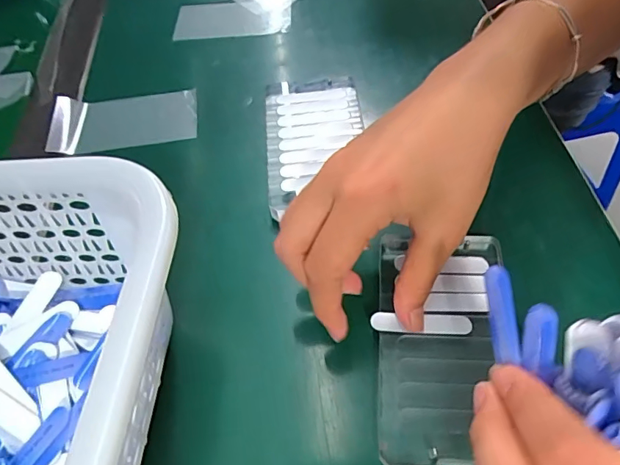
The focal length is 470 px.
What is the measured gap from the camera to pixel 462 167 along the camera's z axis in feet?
0.645

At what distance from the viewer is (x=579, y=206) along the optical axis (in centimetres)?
26.3

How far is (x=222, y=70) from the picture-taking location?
1.288ft

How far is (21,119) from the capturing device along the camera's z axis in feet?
1.268

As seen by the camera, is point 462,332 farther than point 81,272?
No

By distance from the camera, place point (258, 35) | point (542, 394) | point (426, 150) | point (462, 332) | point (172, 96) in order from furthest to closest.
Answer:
point (258, 35), point (172, 96), point (462, 332), point (426, 150), point (542, 394)

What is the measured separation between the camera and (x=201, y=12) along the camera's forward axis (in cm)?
43.8

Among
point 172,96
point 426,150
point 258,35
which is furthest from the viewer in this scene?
point 258,35

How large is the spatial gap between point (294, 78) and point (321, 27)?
78 millimetres

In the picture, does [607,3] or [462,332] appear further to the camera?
[607,3]

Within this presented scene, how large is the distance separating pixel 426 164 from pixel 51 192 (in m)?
0.168

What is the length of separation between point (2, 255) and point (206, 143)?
0.469 feet

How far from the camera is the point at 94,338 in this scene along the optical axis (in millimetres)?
244

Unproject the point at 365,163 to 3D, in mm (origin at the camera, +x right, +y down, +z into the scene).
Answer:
(24, -29, 199)

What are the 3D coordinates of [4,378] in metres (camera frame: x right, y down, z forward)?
(-0.137, 0.066, 0.224)

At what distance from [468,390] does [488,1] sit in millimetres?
458

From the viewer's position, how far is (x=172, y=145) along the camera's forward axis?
1.140ft

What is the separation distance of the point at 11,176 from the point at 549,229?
0.281 m

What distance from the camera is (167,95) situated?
14.86 inches

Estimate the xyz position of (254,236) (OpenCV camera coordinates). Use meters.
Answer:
(-0.034, 0.003, 0.302)

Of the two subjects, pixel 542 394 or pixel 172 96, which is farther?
pixel 172 96

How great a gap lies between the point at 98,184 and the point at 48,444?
11.4cm

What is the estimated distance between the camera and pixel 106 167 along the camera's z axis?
216mm
